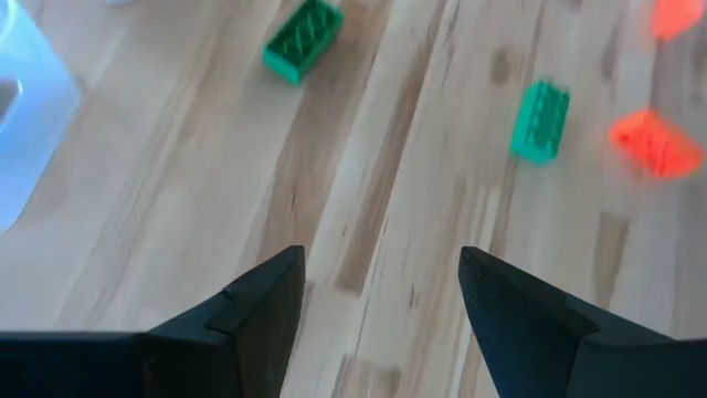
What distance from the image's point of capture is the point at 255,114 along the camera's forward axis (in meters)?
0.265

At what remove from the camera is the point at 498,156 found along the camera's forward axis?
0.984ft

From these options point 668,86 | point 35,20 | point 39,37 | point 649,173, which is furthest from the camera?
point 668,86

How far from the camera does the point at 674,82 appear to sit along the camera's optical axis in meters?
0.357

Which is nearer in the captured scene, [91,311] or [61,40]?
[91,311]

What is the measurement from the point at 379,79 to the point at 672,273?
307 millimetres

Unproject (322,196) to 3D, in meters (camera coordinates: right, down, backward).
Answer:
(-0.025, -0.005, -0.263)

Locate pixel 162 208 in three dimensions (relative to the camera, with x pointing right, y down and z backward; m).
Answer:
(-0.130, 0.004, -0.240)

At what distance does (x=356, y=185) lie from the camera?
27.0 centimetres

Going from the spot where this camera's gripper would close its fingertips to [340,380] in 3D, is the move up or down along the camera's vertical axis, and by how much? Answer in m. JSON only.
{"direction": "down", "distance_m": 0.102}

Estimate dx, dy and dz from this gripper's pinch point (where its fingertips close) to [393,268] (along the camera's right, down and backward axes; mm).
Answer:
(18, 29, -154)

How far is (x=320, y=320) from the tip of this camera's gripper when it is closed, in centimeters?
15.4

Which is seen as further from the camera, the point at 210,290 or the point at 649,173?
the point at 649,173

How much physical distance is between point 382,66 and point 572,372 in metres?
0.272

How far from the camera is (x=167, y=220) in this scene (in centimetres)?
23.9

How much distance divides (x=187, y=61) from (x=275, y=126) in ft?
0.264

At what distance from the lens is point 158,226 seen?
0.237 meters

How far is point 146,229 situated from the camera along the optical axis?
0.235 metres

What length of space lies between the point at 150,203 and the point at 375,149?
16.3cm

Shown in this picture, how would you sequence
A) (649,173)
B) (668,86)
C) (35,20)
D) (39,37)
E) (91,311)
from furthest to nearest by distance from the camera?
(668,86), (649,173), (35,20), (91,311), (39,37)

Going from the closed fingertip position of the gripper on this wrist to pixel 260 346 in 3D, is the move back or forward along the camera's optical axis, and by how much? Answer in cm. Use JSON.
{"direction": "back", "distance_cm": 4.4}

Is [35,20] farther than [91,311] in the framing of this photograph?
Yes

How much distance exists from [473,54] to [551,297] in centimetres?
29.1

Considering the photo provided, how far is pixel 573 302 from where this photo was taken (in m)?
0.072

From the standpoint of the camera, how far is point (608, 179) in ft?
1.042

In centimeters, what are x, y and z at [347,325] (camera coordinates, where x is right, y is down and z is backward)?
(-0.6, 8.6, -24.9)

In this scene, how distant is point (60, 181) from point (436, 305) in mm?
270
